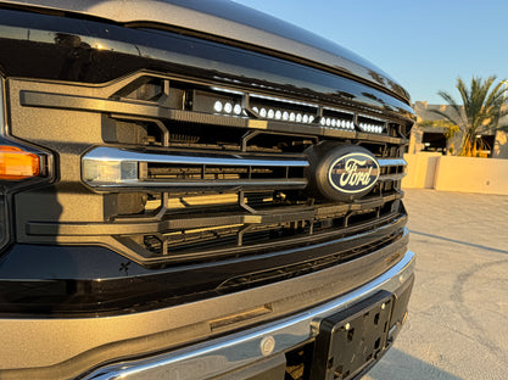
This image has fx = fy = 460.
Measured from the camera, the ford logo oval at pixel (340, 171) is 1.29 m away.
The black license plate holder at pixel (350, 342) lies at a distance from the horizontal grille bar at pixel (204, 171) of about 0.65 m.
